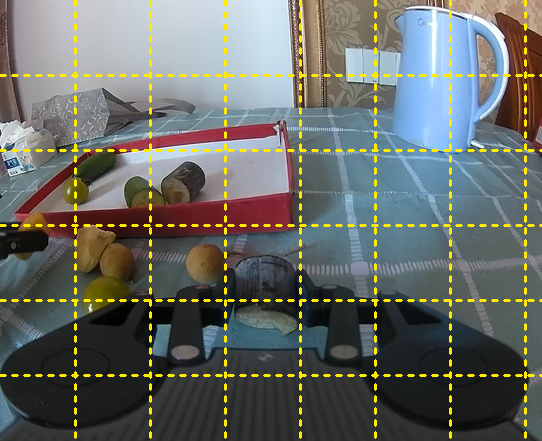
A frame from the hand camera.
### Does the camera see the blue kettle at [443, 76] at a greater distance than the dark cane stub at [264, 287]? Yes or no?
yes

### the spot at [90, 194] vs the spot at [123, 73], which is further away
the spot at [123, 73]

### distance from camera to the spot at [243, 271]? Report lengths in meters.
0.131 m

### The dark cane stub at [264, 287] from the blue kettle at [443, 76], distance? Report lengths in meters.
0.406 m

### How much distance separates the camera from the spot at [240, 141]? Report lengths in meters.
0.358 m

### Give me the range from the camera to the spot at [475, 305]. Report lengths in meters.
0.141 m

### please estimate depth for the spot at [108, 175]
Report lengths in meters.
0.338 m

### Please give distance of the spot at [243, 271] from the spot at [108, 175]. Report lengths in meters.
0.315 m

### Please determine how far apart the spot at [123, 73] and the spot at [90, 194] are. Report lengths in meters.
0.664 m

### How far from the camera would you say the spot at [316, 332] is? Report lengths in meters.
0.143 m

